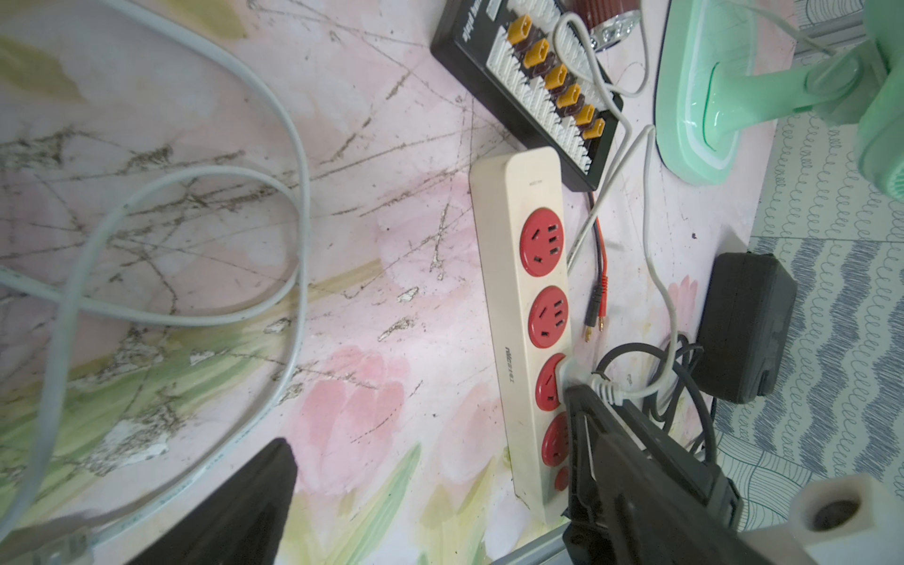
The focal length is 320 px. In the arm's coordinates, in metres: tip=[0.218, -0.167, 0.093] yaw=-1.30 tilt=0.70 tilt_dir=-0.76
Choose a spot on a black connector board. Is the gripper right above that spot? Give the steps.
Black connector board: at (494, 65)
Going straight down, the gripper lands at: (353, 366)
Error right in the image ≈ 0.070 m
Error up in the image ≈ 0.139 m
Image right, in the arm's axes = (cos(yaw), sin(yaw)) = (cos(-1.30), sin(-1.30)) = (0.267, -0.964)
Image up, in the arm's axes = (-sin(yaw), cos(yaw)) = (0.964, 0.267)
Move = error right × image right + error up × image up = 0.070 × (0.267, -0.964) + 0.139 × (0.964, 0.267) = (0.153, -0.030) m
New position = tip + move = (0.218, -0.167) + (0.153, -0.030) = (0.371, -0.197) m
Distance to move = √(0.153² + (-0.030)²) = 0.156 m
Lined up (within 0.02 m)? 0.156 ≥ 0.02, so no
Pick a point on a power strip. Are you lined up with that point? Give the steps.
Power strip: at (516, 183)
Going straight down, the gripper lands at: (353, 366)
Error right in the image ≈ 0.079 m
Error up in the image ≈ 0.085 m
Image right, in the arm's axes = (cos(yaw), sin(yaw)) = (cos(-1.30), sin(-1.30)) = (0.267, -0.964)
Image up, in the arm's axes = (-sin(yaw), cos(yaw)) = (0.964, 0.267)
Move = error right × image right + error up × image up = 0.079 × (0.267, -0.964) + 0.085 × (0.964, 0.267) = (0.103, -0.053) m
New position = tip + move = (0.218, -0.167) + (0.103, -0.053) = (0.321, -0.220) m
Distance to move = √(0.103² + (-0.053)²) = 0.116 m
Lined up (within 0.02 m)? 0.116 ≥ 0.02, so no
